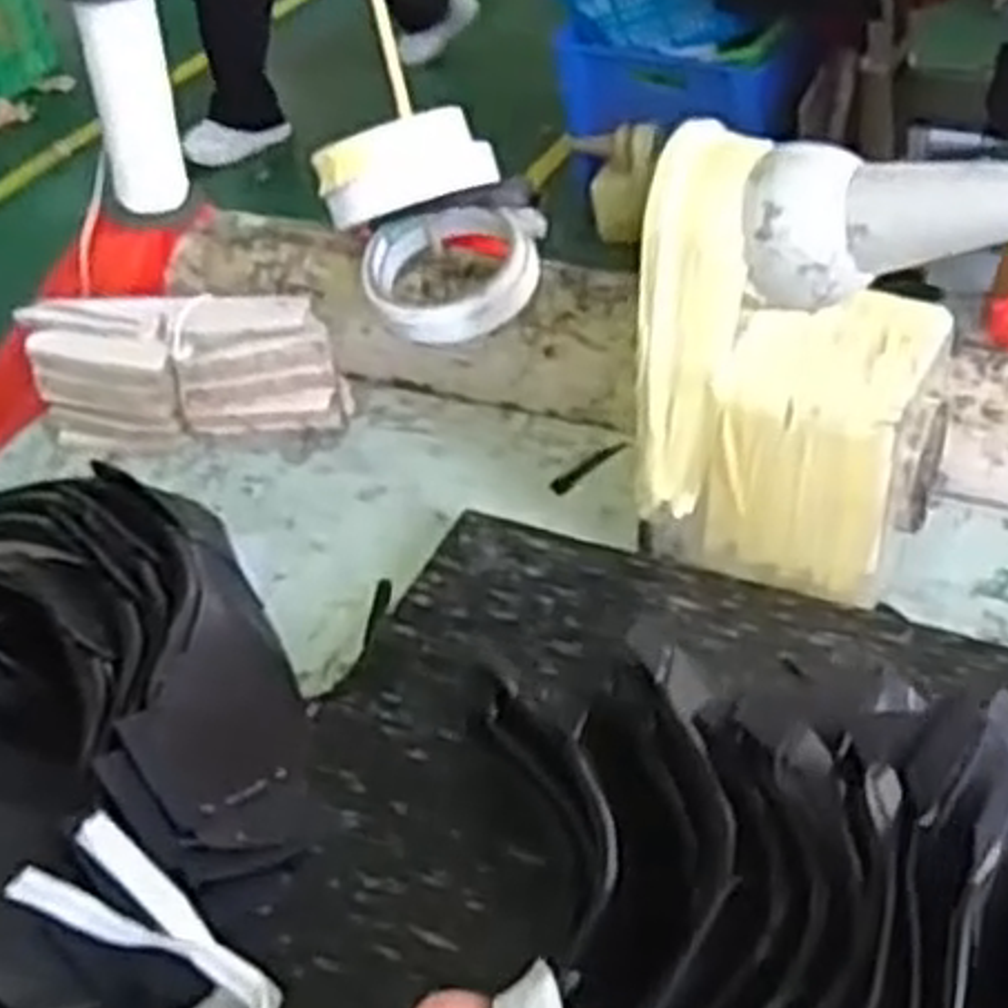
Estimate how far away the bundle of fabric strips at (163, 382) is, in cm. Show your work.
Edge pixels: (32, 376), (340, 370)
Actual size ≈ 17.8 cm
Apparent size = √((340 - 32)² + (376 - 370)²) = 308 px
Focal length ≈ 1400 px
Distance = focal length × actual size / apparent size = 1400 × 17.8 / 308 = 80.9 cm
